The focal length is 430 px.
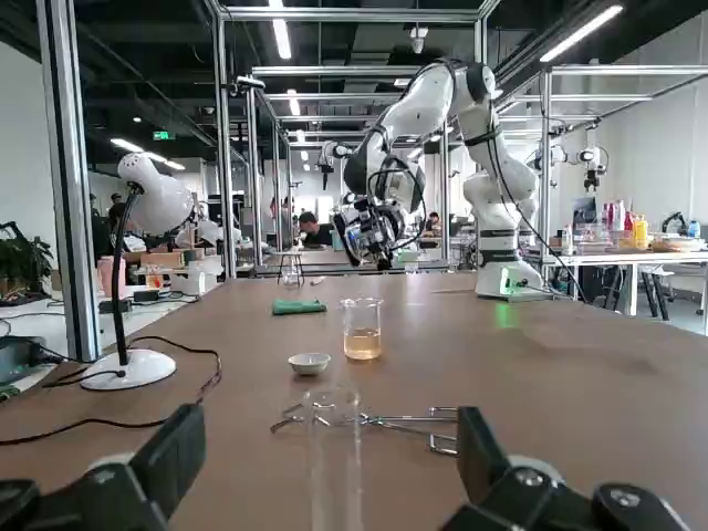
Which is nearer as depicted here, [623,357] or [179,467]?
[179,467]

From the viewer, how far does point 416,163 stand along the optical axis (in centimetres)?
93.8

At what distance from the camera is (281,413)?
54.5 centimetres

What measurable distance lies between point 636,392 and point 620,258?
8.396ft

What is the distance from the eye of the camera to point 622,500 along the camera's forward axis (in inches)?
3.41

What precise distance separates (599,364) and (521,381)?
15.7cm

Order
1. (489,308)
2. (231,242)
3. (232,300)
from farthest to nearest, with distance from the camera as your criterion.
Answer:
(231,242), (232,300), (489,308)

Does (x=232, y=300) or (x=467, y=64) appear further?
(x=232, y=300)

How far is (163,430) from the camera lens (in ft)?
0.393

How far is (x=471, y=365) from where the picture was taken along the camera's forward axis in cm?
70.4

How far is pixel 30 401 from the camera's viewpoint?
0.601m

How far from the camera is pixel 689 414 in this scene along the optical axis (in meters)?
0.505

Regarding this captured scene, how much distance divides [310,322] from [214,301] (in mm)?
491

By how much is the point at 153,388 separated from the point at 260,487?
330mm

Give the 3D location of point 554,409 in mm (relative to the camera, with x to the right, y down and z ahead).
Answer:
(247, 172, 530)

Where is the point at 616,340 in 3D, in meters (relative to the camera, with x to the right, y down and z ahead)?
(0.500, 0.132, 0.816)

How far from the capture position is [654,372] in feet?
2.112

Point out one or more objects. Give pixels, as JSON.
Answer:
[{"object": "clear test tube", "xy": [333, 454]}]
